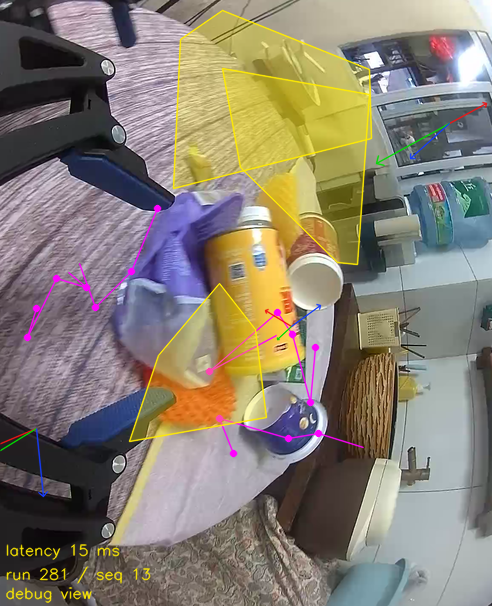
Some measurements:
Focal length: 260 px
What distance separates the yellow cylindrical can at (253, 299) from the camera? 7.5 inches
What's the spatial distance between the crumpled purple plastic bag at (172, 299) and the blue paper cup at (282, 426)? 7.2 inches
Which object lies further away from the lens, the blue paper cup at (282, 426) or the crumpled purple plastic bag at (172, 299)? the blue paper cup
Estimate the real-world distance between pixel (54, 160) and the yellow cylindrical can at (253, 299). 7.5 inches
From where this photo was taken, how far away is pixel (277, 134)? 18.9 inches
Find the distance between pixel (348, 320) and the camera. 30.5 inches
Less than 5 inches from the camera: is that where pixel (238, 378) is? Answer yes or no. no
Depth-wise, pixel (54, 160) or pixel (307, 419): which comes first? pixel (54, 160)
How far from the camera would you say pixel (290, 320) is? 8.0 inches
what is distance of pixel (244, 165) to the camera 13.9 inches
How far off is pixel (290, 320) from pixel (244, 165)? 10.5 inches
